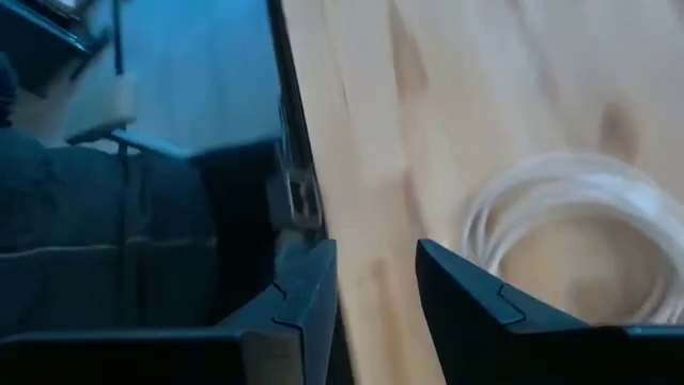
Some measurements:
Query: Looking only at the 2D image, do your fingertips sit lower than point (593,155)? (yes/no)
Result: Yes
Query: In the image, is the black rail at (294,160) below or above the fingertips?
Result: Above
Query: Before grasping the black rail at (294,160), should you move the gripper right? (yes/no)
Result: No
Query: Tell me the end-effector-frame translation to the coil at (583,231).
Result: Right 16 centimetres / down 6 centimetres / forward 13 centimetres
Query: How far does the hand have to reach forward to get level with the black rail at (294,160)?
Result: 24 centimetres
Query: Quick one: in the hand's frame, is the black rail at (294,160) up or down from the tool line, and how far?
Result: Down 4 centimetres
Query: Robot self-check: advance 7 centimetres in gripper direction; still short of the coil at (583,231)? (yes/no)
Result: Yes
